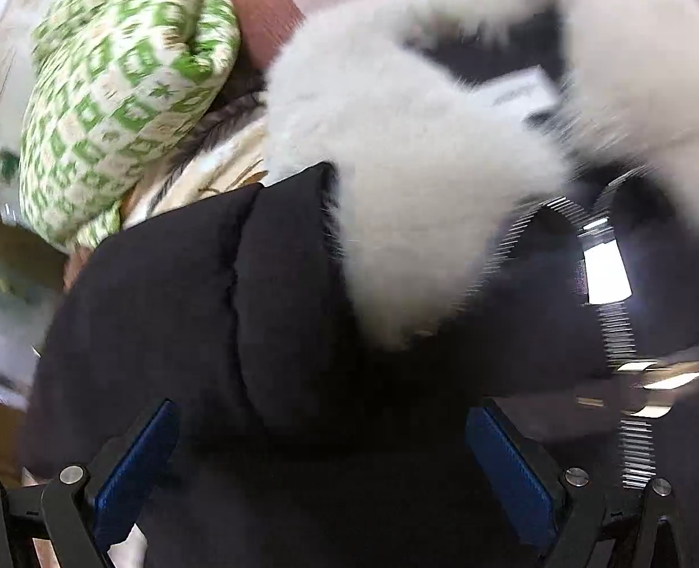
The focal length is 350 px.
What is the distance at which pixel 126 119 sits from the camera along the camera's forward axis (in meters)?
0.274

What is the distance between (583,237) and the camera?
13.0cm

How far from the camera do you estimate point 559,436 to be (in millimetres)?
102

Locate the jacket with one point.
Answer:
[191, 305]

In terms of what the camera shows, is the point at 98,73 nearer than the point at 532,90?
No

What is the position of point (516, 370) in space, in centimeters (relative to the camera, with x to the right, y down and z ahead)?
(6.6, 3.3, 12.4)

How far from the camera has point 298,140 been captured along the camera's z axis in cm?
17.4

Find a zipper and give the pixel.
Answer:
(623, 357)

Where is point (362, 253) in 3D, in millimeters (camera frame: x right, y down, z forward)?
(5, -12, 142)

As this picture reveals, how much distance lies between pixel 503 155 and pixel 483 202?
0.023 meters

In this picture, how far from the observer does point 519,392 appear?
0.120 m

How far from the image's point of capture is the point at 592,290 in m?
0.121

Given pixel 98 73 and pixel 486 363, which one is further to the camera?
pixel 98 73

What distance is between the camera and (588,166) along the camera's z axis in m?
0.123

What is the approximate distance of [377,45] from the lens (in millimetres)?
173

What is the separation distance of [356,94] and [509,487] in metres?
0.176

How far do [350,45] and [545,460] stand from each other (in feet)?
0.722

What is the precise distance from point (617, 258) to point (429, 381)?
0.325ft

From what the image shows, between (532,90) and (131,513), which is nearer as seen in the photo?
(131,513)
